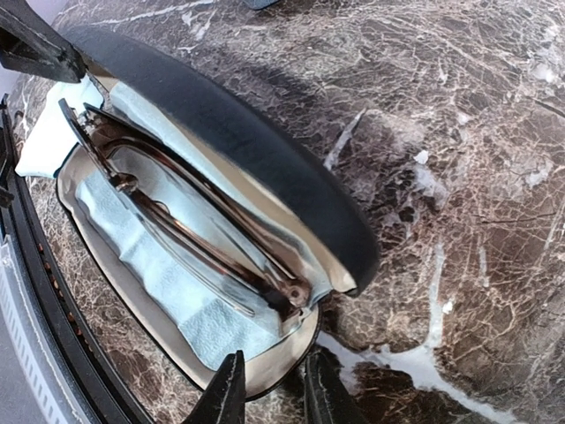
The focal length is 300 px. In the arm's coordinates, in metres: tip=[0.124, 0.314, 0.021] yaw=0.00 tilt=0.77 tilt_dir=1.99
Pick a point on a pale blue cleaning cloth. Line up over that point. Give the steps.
Pale blue cleaning cloth: pixel (168, 283)
Where the gripper would land: (277, 364)
Gap right in the image ≈ -0.051 m
Gap up in the image ≈ 0.028 m
Image right, in the arm's axes = (cos(yaw), sin(yaw)) = (cos(0.00), sin(0.00)) = (1.000, 0.000)
Image up, in the arm's axes = (-sin(yaw), cos(yaw)) = (0.000, 1.000)
Move = gap right * image right + gap up * image up = -0.051 * (1.000, 0.000) + 0.028 * (0.000, 1.000) = (-0.051, 0.028) m
Target = tip + move = (0.124, 0.314) + (-0.051, 0.028) = (0.073, 0.342) m
Length of the move = sqrt((-0.051)^2 + 0.028^2) = 0.058 m
Lined up already (within 0.02 m)? 0.058 >= 0.02, so no
